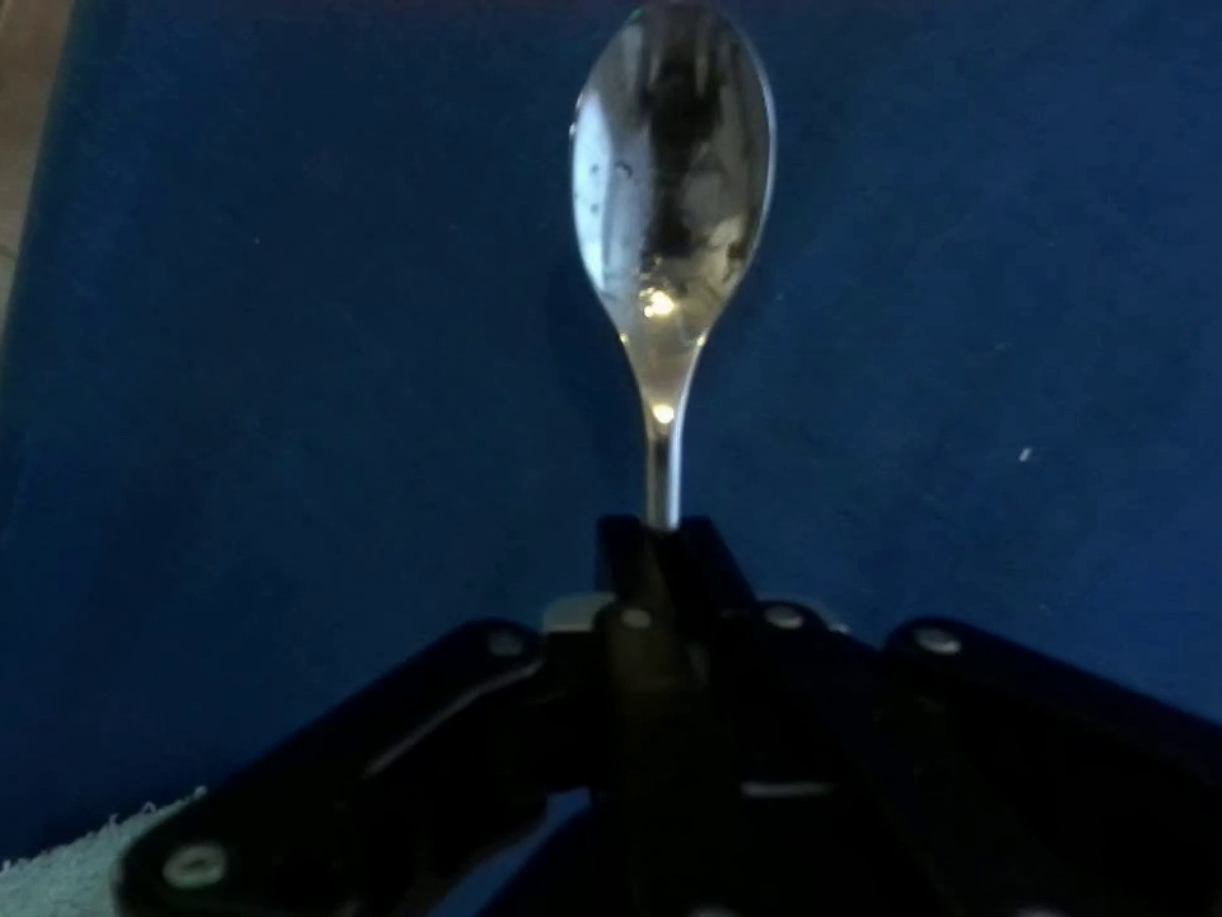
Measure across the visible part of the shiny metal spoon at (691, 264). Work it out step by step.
Real span: about 2.8 cm
Edges: (583, 264), (751, 264)
Span in pixels = 751 - 583 = 168 px
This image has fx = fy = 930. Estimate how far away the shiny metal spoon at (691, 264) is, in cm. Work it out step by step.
Distance from the camera = focal length * real span / span in pixels = 930 * 2.8 / 168 = 15.5 cm
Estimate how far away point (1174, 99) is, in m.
0.180
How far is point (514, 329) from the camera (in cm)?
19.7
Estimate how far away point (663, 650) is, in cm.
12.0
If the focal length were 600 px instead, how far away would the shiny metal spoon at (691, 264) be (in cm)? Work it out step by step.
Distance from the camera = focal length * real span / span in pixels = 600 * 2.8 / 168 = 10.0 cm
